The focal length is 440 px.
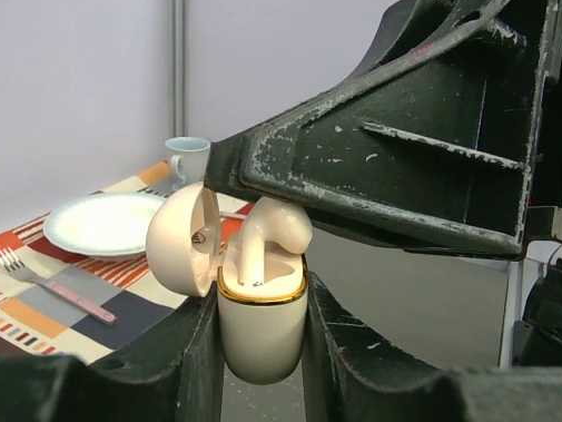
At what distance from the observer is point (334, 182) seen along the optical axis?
0.111 m

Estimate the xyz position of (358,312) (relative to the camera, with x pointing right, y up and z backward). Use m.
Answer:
(0.104, -0.136, -0.582)

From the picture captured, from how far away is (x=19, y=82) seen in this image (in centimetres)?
64.7

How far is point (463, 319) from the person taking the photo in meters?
0.592

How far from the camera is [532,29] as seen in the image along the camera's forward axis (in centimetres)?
13.0

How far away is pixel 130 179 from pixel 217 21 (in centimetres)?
36.0

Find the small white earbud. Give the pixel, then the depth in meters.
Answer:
[274, 232], 0.111 meters

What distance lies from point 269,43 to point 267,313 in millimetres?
812

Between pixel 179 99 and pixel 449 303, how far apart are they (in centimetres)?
68.7

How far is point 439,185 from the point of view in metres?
0.126

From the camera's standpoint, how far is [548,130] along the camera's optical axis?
138 mm

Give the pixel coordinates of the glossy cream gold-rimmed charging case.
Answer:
(260, 332)

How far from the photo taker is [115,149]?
2.802 ft

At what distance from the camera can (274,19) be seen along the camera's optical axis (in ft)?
2.678

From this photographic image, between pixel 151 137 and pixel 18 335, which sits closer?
pixel 18 335

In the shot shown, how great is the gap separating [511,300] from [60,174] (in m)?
0.761

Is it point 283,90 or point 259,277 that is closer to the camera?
point 259,277

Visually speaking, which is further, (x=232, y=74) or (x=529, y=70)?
(x=232, y=74)

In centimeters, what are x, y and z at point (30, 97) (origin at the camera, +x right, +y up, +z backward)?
(-39.5, 17.9, -67.0)
